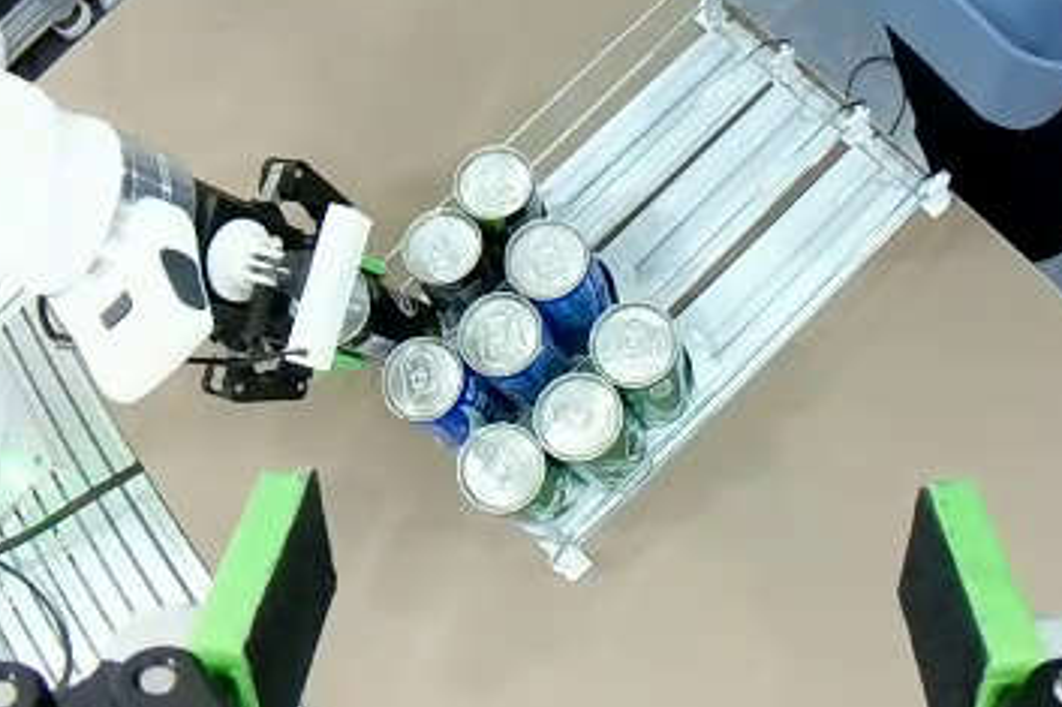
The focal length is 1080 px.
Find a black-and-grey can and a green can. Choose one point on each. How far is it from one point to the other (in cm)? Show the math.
Black-and-grey can: at (503, 470), depth ≈ 59.9 cm
Green can: at (639, 350), depth ≈ 61.4 cm
Gap across the image ≈ 10.2 cm
Depth gap = 61.4 − 59.9 = 1.5 cm
Distance = √(gap across the image² + depth gap²) = √(10.2² + 1.5²) = 10.3 cm
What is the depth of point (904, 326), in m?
0.730
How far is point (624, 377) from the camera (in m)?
0.610
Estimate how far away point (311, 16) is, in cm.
91.3
